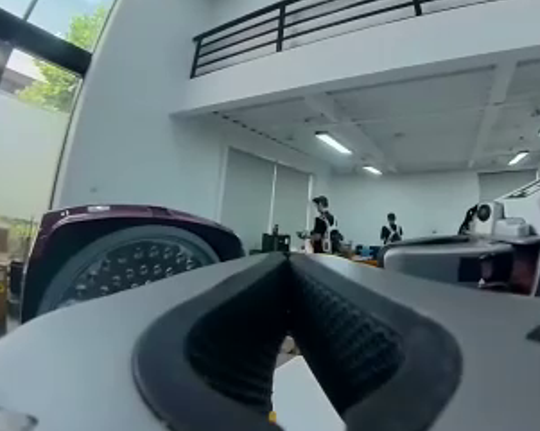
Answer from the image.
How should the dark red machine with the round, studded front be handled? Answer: Gently, without scratching its casing.
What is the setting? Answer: It is a large, bright indoor space with white walls and a railed upper level.
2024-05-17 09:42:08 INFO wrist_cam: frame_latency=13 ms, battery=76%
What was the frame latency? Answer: 13 ms
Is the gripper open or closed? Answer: The gripper's dark fingers look closed, with their tips meeting.
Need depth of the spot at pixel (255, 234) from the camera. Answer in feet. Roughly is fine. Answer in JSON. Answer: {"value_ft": 17}
